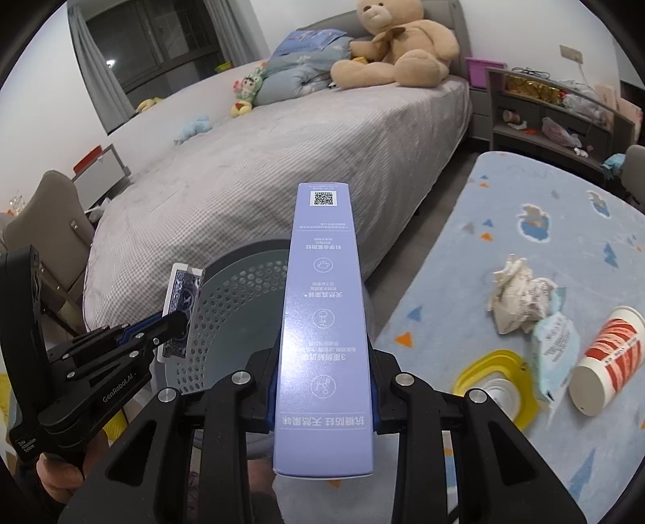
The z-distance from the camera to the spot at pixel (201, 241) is 35 centimetres.
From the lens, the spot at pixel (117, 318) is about 27 centimetres away.
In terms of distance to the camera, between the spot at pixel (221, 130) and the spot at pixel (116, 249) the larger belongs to the spot at pixel (221, 130).
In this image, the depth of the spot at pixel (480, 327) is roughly 19 centimetres.
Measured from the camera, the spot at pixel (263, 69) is 125 centimetres away.
